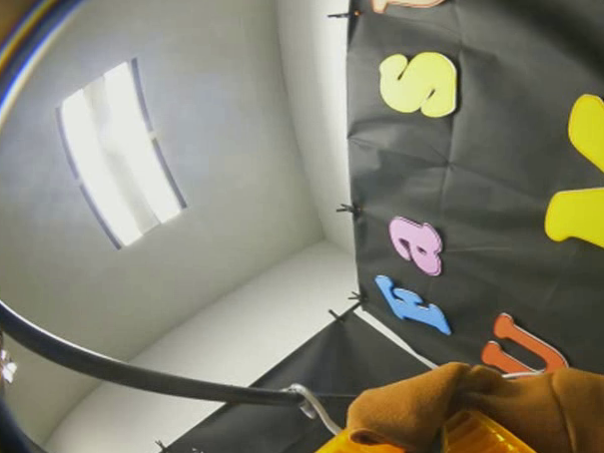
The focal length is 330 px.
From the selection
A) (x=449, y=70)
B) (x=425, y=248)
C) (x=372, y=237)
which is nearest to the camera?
(x=449, y=70)

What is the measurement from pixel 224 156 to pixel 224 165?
0.060 metres

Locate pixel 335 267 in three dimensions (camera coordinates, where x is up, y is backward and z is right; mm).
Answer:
(-323, -2176, 232)

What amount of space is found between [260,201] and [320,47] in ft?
3.723

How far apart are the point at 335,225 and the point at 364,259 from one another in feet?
3.012

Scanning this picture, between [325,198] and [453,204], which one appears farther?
[325,198]

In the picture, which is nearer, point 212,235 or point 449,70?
point 449,70

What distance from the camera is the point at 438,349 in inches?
42.10

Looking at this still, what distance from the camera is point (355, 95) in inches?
32.11

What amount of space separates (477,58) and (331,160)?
1.244 m

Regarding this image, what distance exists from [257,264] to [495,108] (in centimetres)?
202.0

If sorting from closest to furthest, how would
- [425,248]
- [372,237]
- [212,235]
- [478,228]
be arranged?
[478,228]
[425,248]
[372,237]
[212,235]

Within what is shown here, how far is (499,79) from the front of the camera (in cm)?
44.3

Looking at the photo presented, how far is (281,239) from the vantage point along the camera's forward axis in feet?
7.554

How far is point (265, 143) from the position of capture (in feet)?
6.205

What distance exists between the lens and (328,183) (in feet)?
6.189

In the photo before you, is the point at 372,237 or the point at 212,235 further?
the point at 212,235

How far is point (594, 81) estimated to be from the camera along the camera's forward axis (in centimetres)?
28.6

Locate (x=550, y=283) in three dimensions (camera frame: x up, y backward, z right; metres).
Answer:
(-0.134, -0.528, 0.535)

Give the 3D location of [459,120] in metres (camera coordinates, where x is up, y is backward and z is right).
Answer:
(0.263, -0.571, 0.302)

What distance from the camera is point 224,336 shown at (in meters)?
1.982

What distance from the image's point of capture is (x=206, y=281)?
6.992 ft

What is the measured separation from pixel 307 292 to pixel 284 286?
208 mm
